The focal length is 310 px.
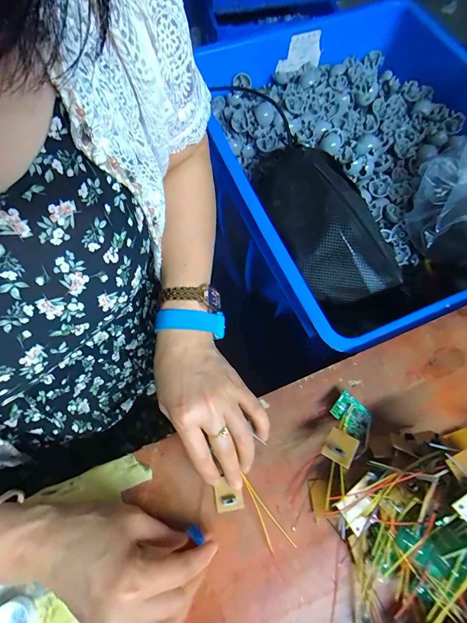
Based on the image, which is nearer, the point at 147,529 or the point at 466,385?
the point at 147,529

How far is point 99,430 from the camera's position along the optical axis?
342 mm

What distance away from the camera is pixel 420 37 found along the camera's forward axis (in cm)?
75.9

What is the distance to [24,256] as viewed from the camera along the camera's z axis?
0.180 meters

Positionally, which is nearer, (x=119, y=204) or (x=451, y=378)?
(x=119, y=204)

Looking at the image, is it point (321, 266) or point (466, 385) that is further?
point (321, 266)

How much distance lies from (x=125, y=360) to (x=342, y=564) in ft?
0.953

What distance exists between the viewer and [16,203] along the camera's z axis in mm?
169

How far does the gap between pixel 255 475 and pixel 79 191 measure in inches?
11.05

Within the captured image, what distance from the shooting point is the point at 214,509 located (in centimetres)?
29.1

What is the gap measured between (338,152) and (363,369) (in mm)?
439

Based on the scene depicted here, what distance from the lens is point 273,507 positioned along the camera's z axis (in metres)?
0.292

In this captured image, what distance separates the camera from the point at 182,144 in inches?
12.03

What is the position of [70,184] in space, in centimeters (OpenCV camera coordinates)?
(-9.6, -7.5, 18.4)

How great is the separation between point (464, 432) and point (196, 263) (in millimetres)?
293

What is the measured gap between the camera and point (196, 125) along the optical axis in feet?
0.974

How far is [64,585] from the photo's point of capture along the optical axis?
0.690ft

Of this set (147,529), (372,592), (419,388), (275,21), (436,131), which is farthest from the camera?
(275,21)

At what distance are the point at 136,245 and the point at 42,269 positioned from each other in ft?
0.226

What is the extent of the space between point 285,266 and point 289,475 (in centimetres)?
24.1

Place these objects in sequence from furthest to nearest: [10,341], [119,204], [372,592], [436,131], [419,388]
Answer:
[436,131] > [419,388] > [372,592] > [119,204] > [10,341]

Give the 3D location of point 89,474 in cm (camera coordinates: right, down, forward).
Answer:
(-14.0, 15.8, 30.2)

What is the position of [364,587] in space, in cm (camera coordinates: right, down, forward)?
(11.6, 24.4, 27.5)
